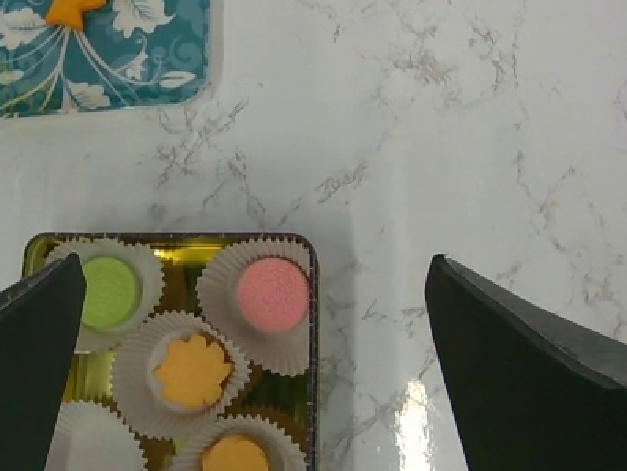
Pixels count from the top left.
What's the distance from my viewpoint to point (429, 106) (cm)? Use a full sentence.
The range from the camera to point (429, 106) is 40.5 cm.

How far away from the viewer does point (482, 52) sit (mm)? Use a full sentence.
From the viewpoint of this photo, point (482, 52) is 409 mm away.

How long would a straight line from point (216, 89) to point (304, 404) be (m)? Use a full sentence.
The distance separating point (216, 89) and point (304, 404) is roughly 0.214 m.

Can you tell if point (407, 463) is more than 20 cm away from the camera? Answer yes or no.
yes

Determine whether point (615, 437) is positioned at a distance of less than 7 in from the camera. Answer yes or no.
yes

